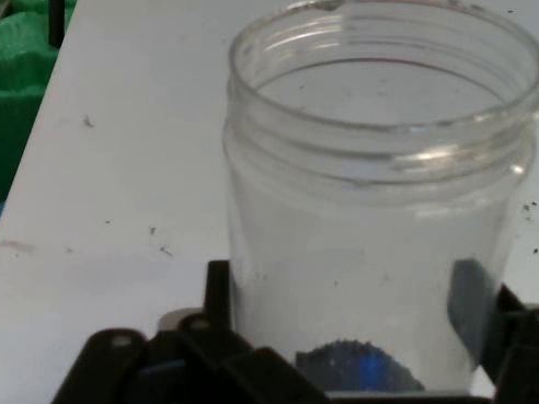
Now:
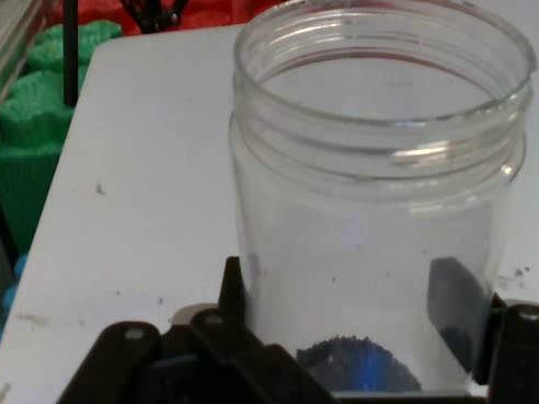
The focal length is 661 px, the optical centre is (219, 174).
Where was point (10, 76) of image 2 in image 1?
out of view
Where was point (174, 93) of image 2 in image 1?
[165, 33]
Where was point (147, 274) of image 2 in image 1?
[135, 207]
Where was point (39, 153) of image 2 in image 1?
[23, 95]
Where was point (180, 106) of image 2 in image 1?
[171, 45]
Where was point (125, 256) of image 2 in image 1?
[113, 189]
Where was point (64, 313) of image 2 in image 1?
[48, 243]
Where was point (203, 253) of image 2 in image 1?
[194, 188]
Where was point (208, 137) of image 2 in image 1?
[200, 76]
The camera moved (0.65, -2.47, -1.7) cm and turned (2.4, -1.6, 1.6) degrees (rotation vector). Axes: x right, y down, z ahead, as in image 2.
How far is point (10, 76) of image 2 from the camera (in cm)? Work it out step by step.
In image 1: out of view, so can't triangulate
Depth ≈ 81.0 cm
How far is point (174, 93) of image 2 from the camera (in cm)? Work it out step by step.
In image 1: (165, 33)
Lens distortion: small
Without the rotation = (165, 33) rotated by (-2.4, 1.6, -1.6) degrees = (180, 63)
Parallax in y = 63 − 93 = -30 px
Pixels from centre = 63 − 174 = -111 px
Depth = (focal length × move down − pixels from centre × move ahead) ÷ parallax = (661 × (-2.47) − (-111) × (-1.7)) ÷ (-30) = (-1632.67 − 188.7) ÷ (-30) = -1821.37 ÷ (-30) = 60.7 cm
